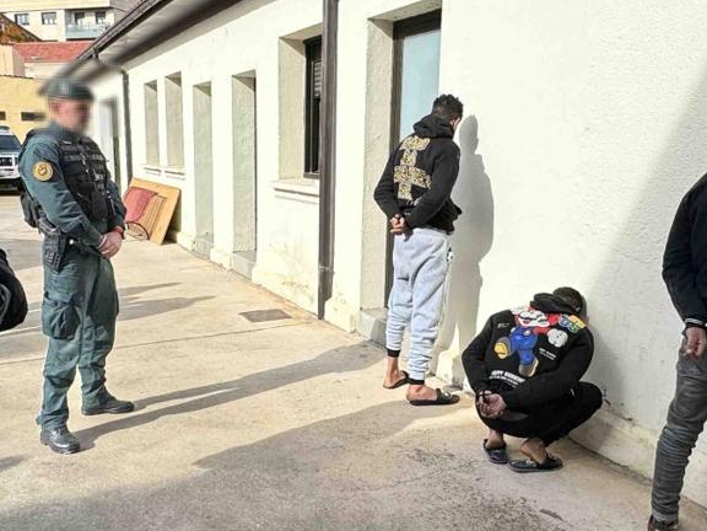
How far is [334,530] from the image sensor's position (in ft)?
9.37

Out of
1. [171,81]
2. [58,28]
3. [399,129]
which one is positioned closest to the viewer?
[399,129]

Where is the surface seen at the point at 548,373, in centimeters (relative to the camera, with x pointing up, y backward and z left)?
(-50, -326, -90)

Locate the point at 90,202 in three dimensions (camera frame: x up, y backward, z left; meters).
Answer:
(0.33, -3.59, 1.37)

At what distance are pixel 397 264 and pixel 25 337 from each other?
129 inches

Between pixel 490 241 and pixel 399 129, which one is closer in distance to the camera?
pixel 490 241

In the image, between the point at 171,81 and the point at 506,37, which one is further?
the point at 171,81

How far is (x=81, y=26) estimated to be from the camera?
182ft

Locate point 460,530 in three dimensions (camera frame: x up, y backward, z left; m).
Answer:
(-1.11, -2.89, -0.45)

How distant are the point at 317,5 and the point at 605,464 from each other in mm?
4425

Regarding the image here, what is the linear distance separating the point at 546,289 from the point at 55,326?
266 cm

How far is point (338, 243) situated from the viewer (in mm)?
6037

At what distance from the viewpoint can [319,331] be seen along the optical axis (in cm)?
598

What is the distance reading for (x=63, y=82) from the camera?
10.8ft

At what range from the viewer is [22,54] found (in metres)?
31.6

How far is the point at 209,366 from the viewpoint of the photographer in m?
4.99

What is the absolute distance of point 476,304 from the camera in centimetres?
453

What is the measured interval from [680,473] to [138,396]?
312 centimetres

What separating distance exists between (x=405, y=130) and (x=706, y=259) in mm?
3250

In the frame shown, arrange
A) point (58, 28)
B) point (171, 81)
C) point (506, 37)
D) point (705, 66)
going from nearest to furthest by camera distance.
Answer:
point (705, 66) < point (506, 37) < point (171, 81) < point (58, 28)

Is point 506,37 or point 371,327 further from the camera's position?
point 371,327

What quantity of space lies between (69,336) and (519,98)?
2789 mm

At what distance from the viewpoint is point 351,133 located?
220 inches
